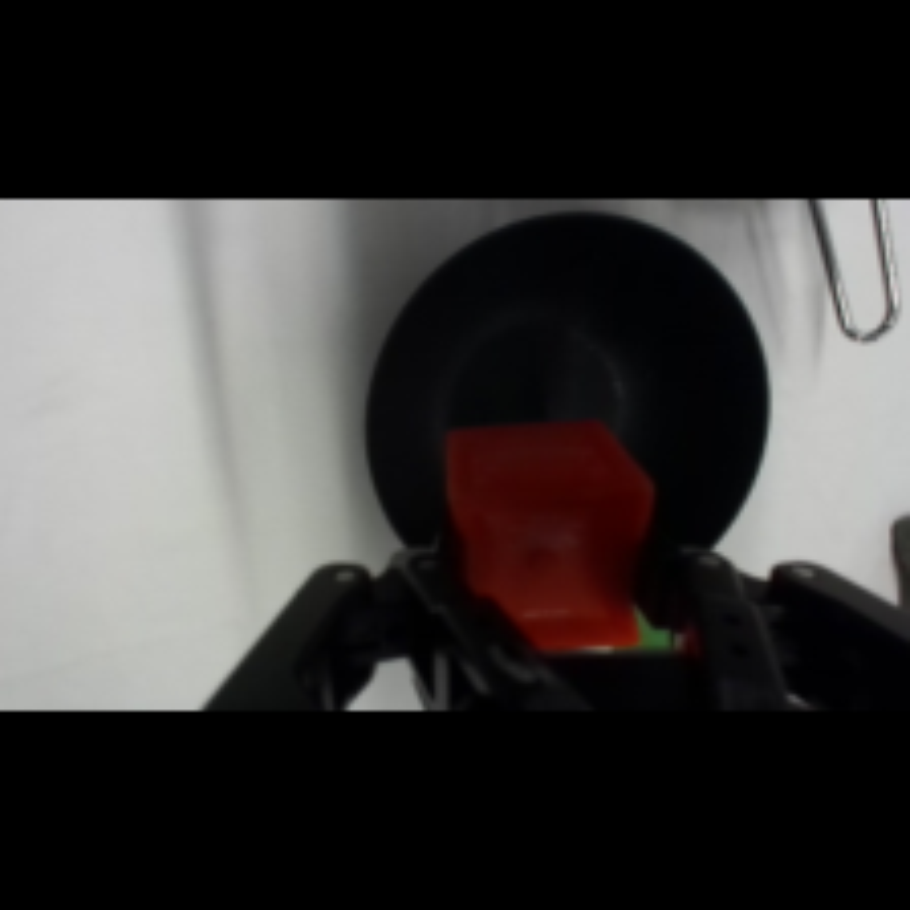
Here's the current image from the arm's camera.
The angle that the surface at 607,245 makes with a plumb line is 22°.
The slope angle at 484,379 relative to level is 1°.
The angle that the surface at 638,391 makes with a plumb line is 55°.
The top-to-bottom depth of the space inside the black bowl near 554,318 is 56 millimeters.
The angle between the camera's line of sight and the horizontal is 79°.
